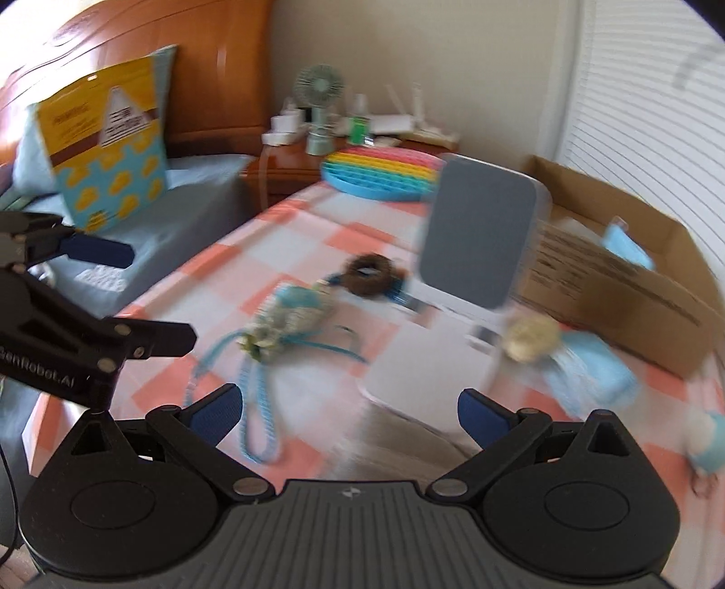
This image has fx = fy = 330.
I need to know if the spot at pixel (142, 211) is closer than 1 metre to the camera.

yes

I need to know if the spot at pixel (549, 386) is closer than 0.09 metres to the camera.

no

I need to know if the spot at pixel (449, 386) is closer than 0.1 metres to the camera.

no

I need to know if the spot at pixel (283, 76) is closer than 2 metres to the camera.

yes

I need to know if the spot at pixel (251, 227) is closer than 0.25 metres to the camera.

no

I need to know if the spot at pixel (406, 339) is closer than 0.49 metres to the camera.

yes

